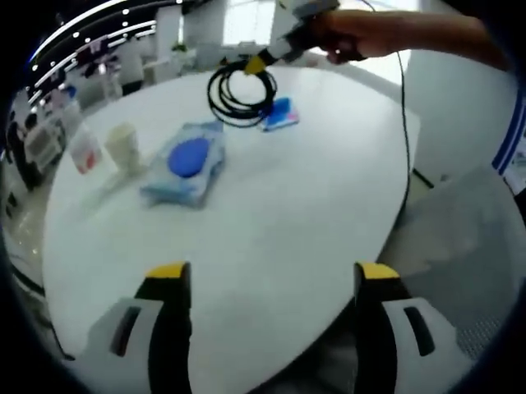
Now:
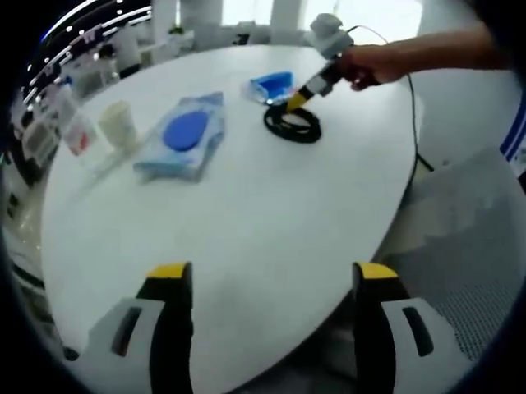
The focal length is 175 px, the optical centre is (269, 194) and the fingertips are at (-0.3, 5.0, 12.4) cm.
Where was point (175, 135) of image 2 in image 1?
[179, 160]
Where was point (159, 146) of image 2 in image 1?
[164, 171]
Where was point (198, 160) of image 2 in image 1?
[201, 188]
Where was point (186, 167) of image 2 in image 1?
[190, 195]
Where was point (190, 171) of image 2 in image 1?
[193, 199]
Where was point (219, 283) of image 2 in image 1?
[219, 299]
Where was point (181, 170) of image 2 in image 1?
[184, 197]
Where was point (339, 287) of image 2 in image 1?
[340, 297]
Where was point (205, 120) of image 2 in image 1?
[207, 147]
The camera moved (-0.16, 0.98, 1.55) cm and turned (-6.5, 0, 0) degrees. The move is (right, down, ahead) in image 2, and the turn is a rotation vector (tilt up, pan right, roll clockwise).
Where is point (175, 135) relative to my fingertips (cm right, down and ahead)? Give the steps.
In image 1: (179, 160)
Lens distortion: too large to triangulate
Estimated depth ~ 24.0 cm
Right of the camera ~ -15.1 cm
Down from the camera ~ -9.5 cm
From the fingertips = (right, down, depth) - fingertips = (-15.1, -9.5, 24.0) - (-0.3, 5.0, 12.4) = (-14.8, -14.5, 11.6) cm
Is that point where the fingertips would close? no
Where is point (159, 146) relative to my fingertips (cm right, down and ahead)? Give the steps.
In image 1: (164, 171)
Lens distortion: too large to triangulate
Estimated depth ~ 22.6 cm
Right of the camera ~ -17.1 cm
Down from the camera ~ -7.4 cm
From the fingertips = (right, down, depth) - fingertips = (-17.1, -7.4, 22.6) - (-0.3, 5.0, 12.4) = (-16.8, -12.4, 10.2) cm
Is that point where the fingertips would close? no
